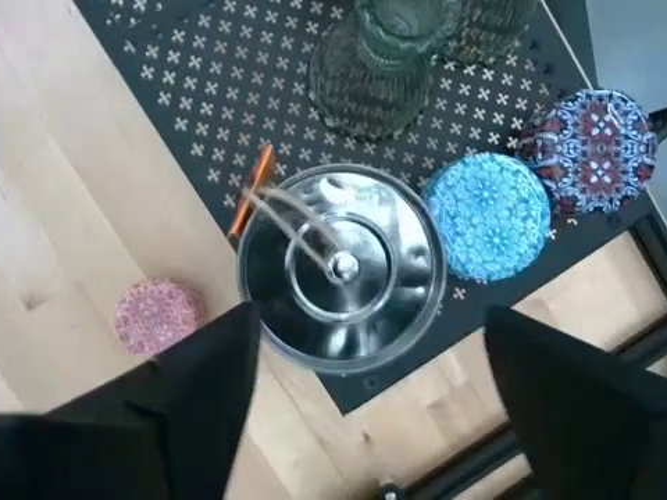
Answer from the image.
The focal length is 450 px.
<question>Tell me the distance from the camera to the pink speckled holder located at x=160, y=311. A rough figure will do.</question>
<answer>340 mm</answer>
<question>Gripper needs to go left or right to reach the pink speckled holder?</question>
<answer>left</answer>
